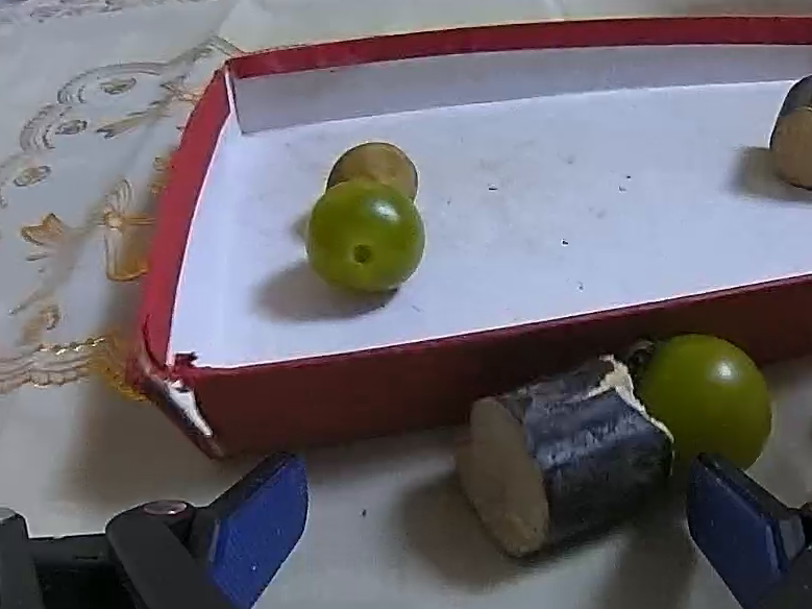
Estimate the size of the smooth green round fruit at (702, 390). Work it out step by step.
Real size ≈ 3.4 cm
Opposite edges: (669, 339), (751, 464)
Size in the image = sqrt((751 - 669)^2 + (464 - 339)^2) = 149 px
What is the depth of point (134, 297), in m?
0.227
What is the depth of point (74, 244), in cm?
25.6
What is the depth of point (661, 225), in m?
0.263
